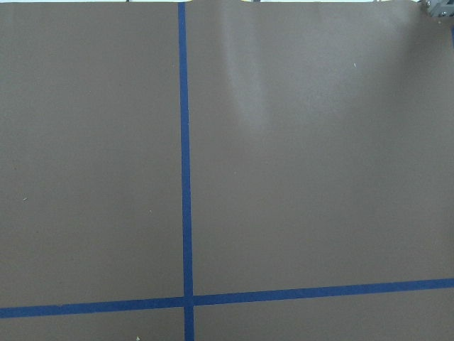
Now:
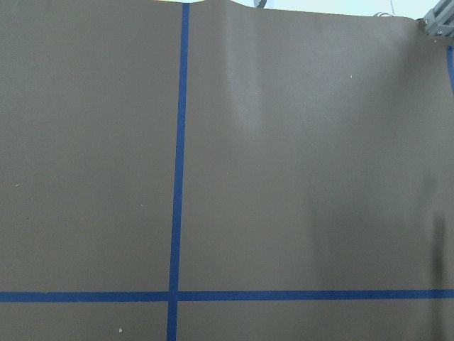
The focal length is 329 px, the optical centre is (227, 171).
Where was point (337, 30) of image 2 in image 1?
[337, 19]
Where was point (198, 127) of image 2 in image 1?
[203, 128]
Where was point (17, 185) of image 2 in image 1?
[24, 198]
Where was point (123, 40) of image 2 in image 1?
[120, 45]
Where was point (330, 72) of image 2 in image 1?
[333, 62]
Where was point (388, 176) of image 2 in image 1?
[399, 165]
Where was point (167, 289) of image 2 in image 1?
[182, 294]
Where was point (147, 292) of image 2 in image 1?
[162, 298]
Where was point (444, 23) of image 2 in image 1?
[447, 3]
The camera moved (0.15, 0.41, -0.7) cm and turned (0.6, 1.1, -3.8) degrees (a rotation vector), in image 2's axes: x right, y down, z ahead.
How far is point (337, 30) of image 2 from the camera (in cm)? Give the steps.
In image 1: (337, 19)
Lens distortion: small
Corrected for the turn = (337, 19) rotated by (-0.6, -1.1, 3.8) degrees = (339, 31)
Parallax in x = 339 - 337 = 2 px, too small to triangulate
Depth by eye ≈ 49.1 cm
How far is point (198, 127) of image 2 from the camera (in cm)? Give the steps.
In image 1: (203, 128)
Lens distortion: small
Corrected for the turn = (203, 128) rotated by (-0.6, -1.1, 3.8) degrees = (199, 130)
Parallax in y = 130 - 127 = 3 px, too small to triangulate
Depth by eye ≈ 42.3 cm
